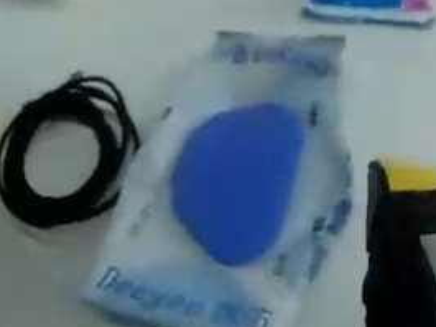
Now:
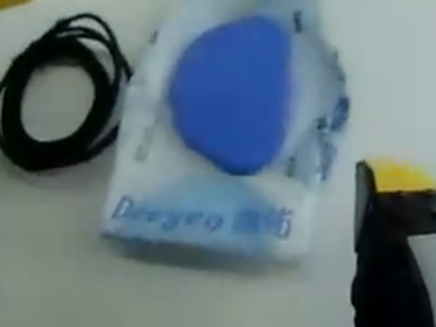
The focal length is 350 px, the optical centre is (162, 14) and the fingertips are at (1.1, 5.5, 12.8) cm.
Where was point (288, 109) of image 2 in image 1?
[288, 205]
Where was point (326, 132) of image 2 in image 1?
[321, 234]
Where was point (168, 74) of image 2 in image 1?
[174, 154]
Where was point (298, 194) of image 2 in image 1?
[281, 294]
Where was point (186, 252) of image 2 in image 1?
out of view
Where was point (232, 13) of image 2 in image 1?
[249, 98]
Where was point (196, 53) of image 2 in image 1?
[205, 136]
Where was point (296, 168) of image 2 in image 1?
[285, 267]
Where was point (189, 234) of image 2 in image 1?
[168, 316]
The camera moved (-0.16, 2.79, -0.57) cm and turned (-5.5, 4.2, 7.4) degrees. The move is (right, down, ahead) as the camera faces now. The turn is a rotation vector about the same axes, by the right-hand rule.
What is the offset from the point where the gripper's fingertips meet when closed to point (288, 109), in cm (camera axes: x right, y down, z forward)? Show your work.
In image 1: (288, 205)
Lens distortion: too large to triangulate
Depth ≈ 18.0 cm
Right of the camera ≈ 7.0 cm
Down from the camera ≈ 5.3 cm
From the fingertips = (right, down, depth) − fingertips = (7.0, 5.3, 18.0) − (1.1, 5.5, 12.8) = (5.9, -0.2, 5.2) cm
Between the fingers? no
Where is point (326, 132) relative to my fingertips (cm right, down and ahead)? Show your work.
In image 1: (321, 234)
Lens distortion: too large to triangulate
Depth ≈ 16.6 cm
Right of the camera ≈ 8.8 cm
Down from the camera ≈ 6.4 cm
From the fingertips = (right, down, depth) − fingertips = (8.8, 6.4, 16.6) − (1.1, 5.5, 12.8) = (7.7, 0.9, 3.8) cm
Between the fingers? no
